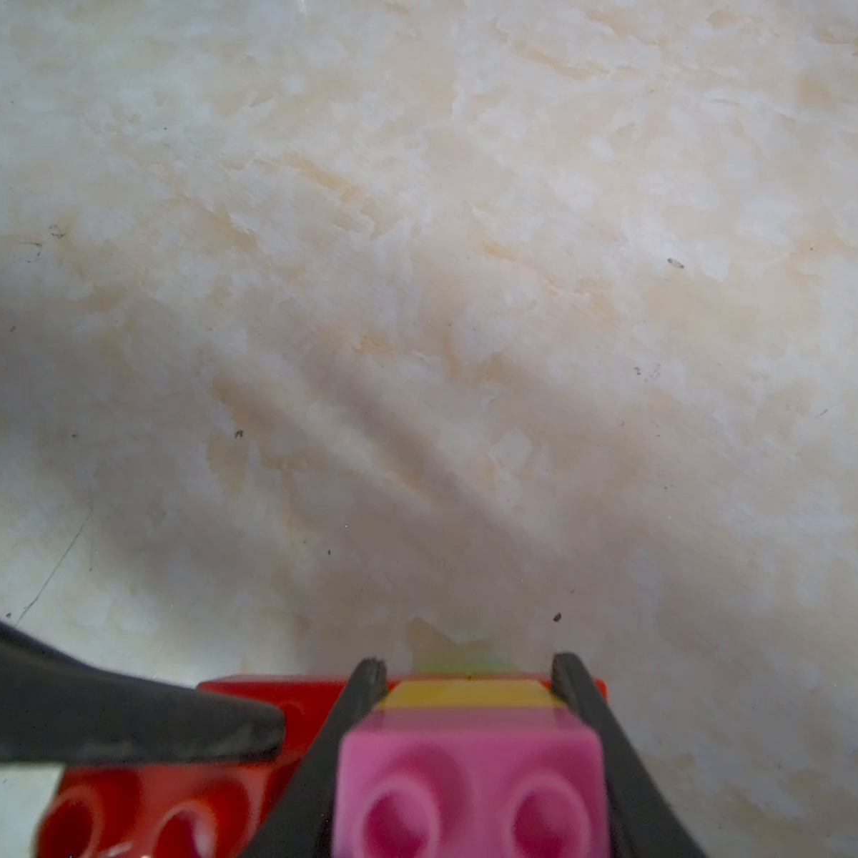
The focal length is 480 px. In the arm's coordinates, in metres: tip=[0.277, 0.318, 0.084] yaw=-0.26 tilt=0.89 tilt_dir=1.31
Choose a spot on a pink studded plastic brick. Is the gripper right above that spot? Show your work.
Pink studded plastic brick: pixel (452, 781)
Going straight down, the gripper lands at: (473, 687)
Gap right in the image ≈ -0.002 m
Gap up in the image ≈ -0.007 m
Image right, in the arm's axes = (cos(yaw), sin(yaw)) = (cos(-0.26), sin(-0.26)) = (0.966, -0.257)
Image up, in the arm's axes = (-sin(yaw), cos(yaw)) = (0.257, 0.966)
Move = gap right × image right + gap up × image up = -0.002 × (0.966, -0.257) + (-0.007) × (0.257, 0.966) = (-0.004, -0.006) m
New position = tip + move = (0.277, 0.318) + (-0.004, -0.006) = (0.273, 0.312) m
Distance to move = √((-0.004)² + (-0.006)²) = 0.007 m
Lined up (within 0.02 m)? 0.007 < 0.02, so yes
